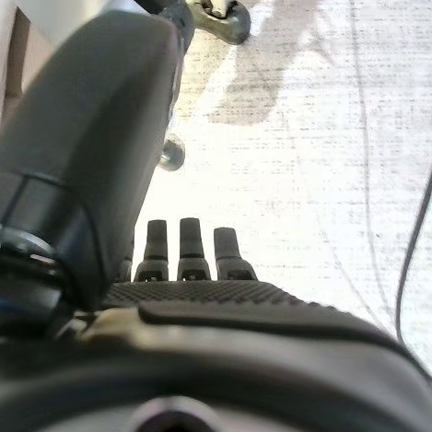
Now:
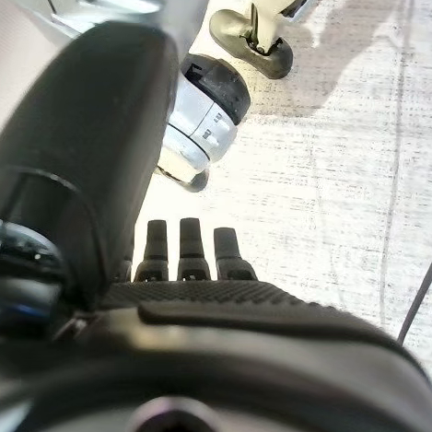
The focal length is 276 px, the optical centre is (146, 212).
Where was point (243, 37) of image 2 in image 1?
[198, 3]
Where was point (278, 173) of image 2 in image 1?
[254, 139]
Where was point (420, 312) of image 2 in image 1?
[412, 258]
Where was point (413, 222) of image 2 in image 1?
[389, 169]
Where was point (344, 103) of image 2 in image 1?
[307, 62]
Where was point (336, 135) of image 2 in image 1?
[304, 94]
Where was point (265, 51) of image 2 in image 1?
[222, 14]
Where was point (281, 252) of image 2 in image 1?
[269, 219]
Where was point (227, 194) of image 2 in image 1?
[206, 168]
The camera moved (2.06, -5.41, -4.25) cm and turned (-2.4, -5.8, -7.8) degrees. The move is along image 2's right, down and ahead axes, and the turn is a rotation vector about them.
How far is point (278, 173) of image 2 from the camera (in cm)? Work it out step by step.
In image 1: (254, 139)
Lens distortion: small
Without the rotation = (254, 139) rotated by (2.4, 5.8, 7.8) degrees = (300, 141)
Parallax in y = 141 - 173 = -32 px
Pixels from centre = 141 - 212 = -71 px
Depth = (focal length * move down - pixels from centre * move ahead) / parallax = (276 * (-5.41) - (-71) * (-4.25)) / (-32) = (-1493.16 - 301.75) / (-32) = -1794.91 / (-32) = 56.1 cm
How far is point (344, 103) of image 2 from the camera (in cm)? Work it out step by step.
In image 1: (307, 62)
Lens distortion: small
Without the rotation = (307, 62) rotated by (2.4, 5.8, 7.8) degrees = (374, 63)
Parallax in y = 63 - 103 = -40 px
Pixels from centre = 63 - 212 = -149 px
Depth = (focal length * move down - pixels from centre * move ahead) / parallax = (276 * (-5.41) - (-149) * (-4.25)) / (-40) = (-1493.16 - 633.25) / (-40) = -2126.41 / (-40) = 53.2 cm
